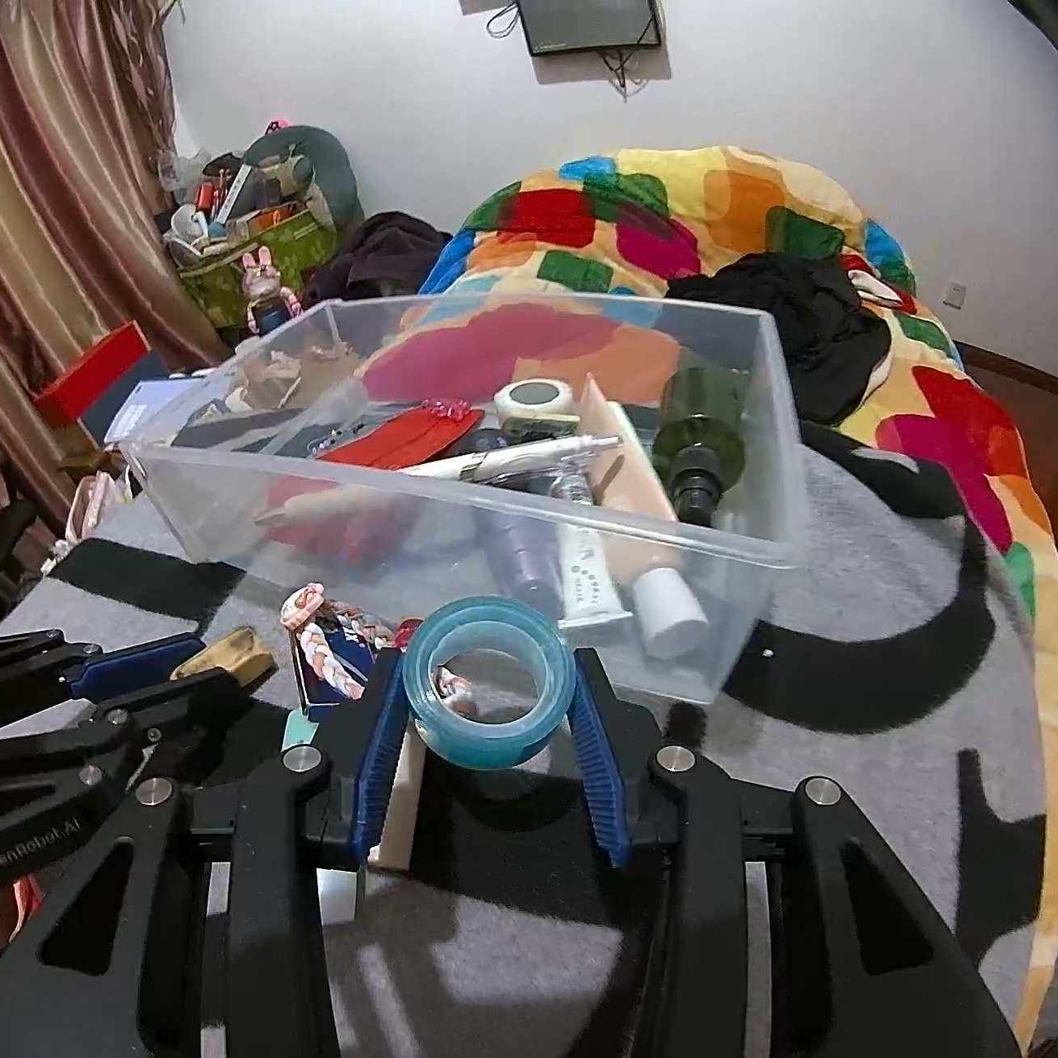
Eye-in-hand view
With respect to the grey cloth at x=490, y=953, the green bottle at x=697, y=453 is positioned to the right in the frame.
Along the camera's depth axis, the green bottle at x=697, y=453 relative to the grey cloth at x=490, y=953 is farther.
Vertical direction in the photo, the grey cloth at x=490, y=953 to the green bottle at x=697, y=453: up.
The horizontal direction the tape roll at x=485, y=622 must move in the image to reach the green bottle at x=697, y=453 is right.
